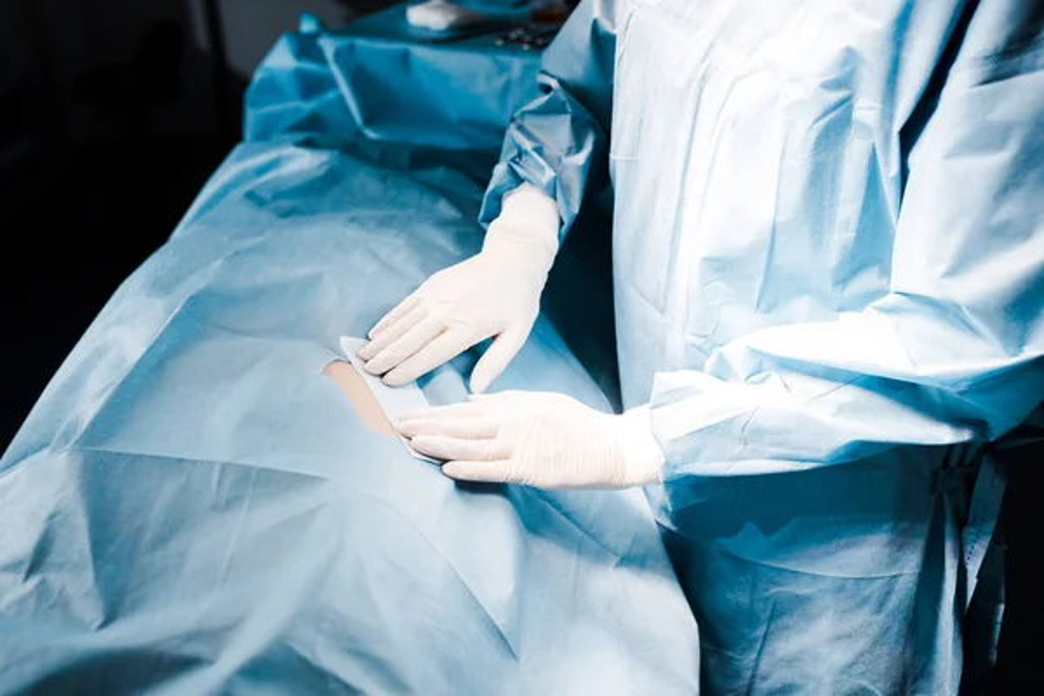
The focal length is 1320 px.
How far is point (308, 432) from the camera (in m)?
1.03
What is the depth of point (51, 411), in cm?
108.8
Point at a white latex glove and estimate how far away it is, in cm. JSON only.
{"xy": [536, 441], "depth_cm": 106.1}
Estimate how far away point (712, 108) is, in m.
1.08
